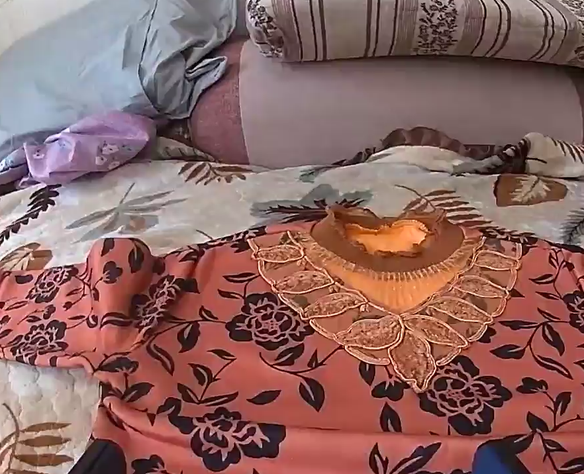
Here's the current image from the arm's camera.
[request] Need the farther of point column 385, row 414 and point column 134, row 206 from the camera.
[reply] point column 134, row 206
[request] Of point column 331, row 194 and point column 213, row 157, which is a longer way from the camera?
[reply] point column 213, row 157
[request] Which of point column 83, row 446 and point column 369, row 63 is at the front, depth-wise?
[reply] point column 83, row 446
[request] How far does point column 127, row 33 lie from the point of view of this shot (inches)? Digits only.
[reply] 26.2
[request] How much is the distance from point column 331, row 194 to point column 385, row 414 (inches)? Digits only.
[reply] 13.3
